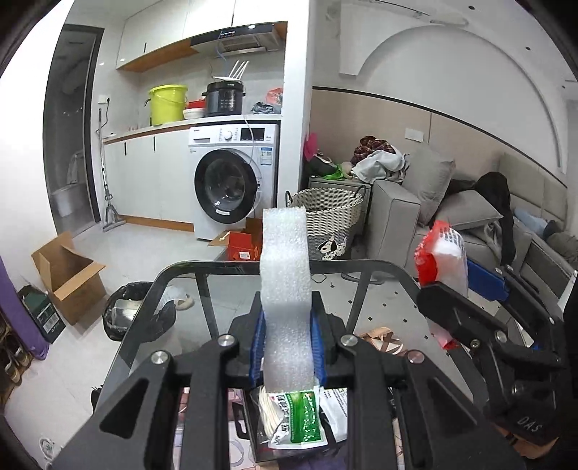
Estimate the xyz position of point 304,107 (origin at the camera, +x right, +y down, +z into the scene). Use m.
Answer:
(0.106, -0.824, 1.200)

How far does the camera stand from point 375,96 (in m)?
1.439

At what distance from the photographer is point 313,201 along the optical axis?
1.448 meters

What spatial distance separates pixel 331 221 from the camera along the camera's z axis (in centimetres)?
114.7

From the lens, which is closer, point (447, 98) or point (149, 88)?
point (447, 98)

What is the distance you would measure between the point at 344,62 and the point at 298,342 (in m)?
1.990

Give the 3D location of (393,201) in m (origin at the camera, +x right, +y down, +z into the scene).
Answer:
(0.552, -0.200, 1.053)

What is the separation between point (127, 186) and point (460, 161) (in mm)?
3097

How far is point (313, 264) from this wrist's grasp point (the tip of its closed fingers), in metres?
0.484

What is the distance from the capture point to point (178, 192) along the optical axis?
157.3 cm

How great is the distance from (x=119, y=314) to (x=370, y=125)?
1.964 meters

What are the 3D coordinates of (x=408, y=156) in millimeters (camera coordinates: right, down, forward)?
(915, -638, 1423)

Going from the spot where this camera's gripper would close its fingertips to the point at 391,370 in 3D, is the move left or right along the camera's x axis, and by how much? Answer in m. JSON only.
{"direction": "right", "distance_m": 0.038}

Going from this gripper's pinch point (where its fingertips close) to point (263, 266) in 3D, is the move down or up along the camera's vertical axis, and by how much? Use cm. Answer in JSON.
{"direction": "up", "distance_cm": 2.3}

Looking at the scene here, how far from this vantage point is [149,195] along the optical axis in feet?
5.401

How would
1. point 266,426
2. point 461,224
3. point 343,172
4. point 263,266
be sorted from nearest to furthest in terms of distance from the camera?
point 263,266 → point 266,426 → point 461,224 → point 343,172

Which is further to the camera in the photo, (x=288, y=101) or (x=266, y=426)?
(x=288, y=101)

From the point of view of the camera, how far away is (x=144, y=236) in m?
1.633

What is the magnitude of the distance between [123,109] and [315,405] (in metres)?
2.747

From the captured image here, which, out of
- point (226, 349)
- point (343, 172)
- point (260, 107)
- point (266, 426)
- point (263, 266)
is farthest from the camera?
point (343, 172)

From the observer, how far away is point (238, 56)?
4.783 ft

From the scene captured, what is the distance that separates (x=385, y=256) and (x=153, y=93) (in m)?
2.033

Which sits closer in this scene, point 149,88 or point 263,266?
point 263,266

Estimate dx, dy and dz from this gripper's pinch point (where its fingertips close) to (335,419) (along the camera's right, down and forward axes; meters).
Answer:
(0.057, 0.178, 0.064)

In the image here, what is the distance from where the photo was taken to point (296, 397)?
217 mm

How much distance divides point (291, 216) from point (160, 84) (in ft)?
8.516

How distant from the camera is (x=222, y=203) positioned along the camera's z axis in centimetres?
141.6
